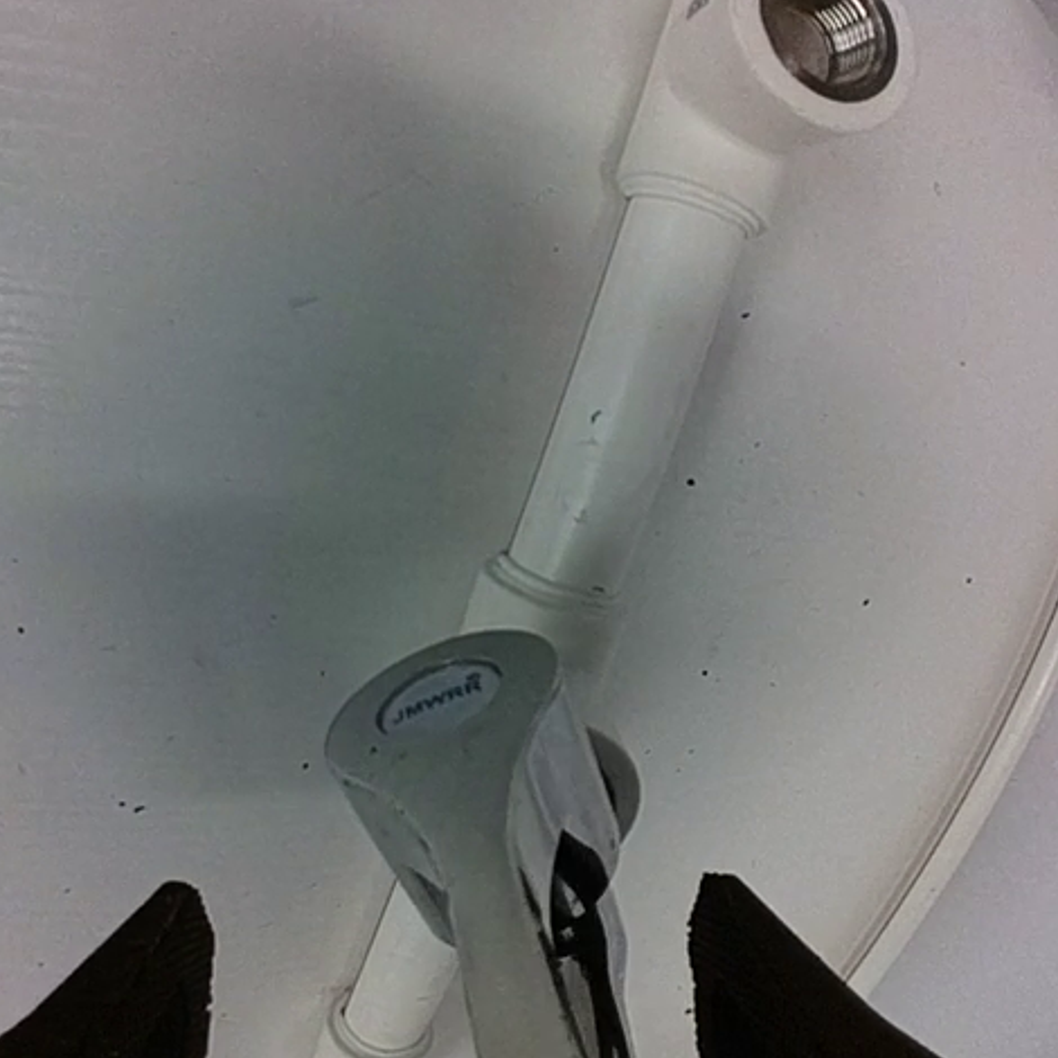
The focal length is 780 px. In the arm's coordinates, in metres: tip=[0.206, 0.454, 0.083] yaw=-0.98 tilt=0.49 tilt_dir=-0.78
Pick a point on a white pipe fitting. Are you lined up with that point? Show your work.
White pipe fitting: pixel (766, 70)
Going straight down, the gripper lands at: (283, 646)
Offset right in the image ≈ 0.069 m
Offset up in the image ≈ 0.112 m
Image right, in the arm's axes = (cos(yaw), sin(yaw)) = (cos(-0.98), sin(-0.98)) = (0.557, -0.830)
Image up, in the arm's axes = (-sin(yaw), cos(yaw)) = (0.830, 0.557)
Move = offset right * image right + offset up * image up = 0.069 * (0.557, -0.830) + 0.112 * (0.830, 0.557) = (0.131, 0.005) m
Target = tip + move = (0.206, 0.454) + (0.131, 0.005) = (0.337, 0.459) m
Distance to move = sqrt(0.131^2 + 0.005^2) = 0.131 m
Lined up (within 0.02 m)? 0.131 >= 0.02, so no
